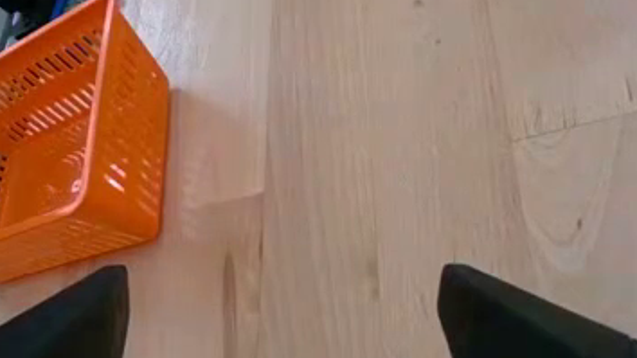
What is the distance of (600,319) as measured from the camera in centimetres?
15.8

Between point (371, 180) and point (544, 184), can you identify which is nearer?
point (544, 184)

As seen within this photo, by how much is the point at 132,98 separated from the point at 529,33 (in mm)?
152

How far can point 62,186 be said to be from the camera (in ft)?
0.972

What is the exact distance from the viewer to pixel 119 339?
95 millimetres

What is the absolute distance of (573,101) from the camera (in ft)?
0.613

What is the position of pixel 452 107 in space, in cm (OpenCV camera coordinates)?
(4.4, -2.4, 20.6)

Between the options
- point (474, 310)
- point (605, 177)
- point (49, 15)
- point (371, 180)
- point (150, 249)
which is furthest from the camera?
point (49, 15)

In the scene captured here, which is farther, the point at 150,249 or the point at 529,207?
the point at 150,249

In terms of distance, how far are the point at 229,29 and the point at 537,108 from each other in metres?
0.151

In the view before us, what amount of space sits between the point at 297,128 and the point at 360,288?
0.073 m

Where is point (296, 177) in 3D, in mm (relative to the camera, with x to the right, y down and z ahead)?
(-9, -1, 224)

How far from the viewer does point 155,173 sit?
0.248 meters

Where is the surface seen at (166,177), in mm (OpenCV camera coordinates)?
(-69, -1, 258)

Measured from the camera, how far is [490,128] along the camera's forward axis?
7.70 inches

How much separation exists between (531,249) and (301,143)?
0.093 metres

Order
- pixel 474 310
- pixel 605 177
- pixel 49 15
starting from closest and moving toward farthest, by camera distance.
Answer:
pixel 474 310 < pixel 605 177 < pixel 49 15

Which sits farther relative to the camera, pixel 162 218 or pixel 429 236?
pixel 162 218

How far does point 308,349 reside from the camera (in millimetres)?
190

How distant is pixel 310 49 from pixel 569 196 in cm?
12.0

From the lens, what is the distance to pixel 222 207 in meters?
0.234

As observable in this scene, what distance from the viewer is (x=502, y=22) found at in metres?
0.211

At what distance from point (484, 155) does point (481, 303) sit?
10.4 cm
